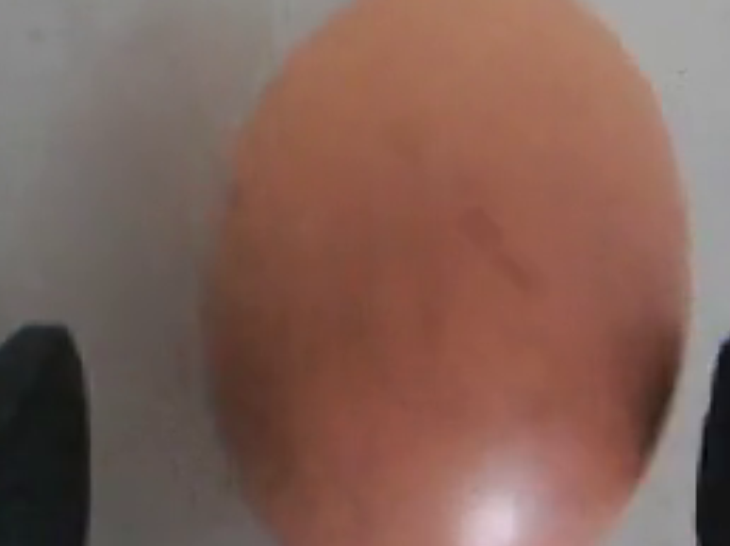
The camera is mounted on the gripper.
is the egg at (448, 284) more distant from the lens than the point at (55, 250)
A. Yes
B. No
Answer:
B
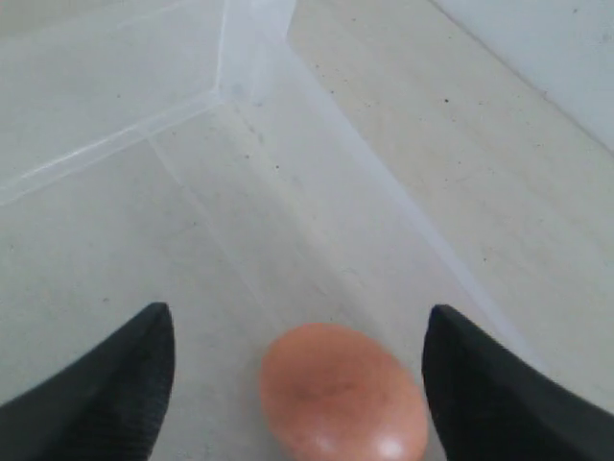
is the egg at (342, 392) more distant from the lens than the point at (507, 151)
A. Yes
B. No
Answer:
B
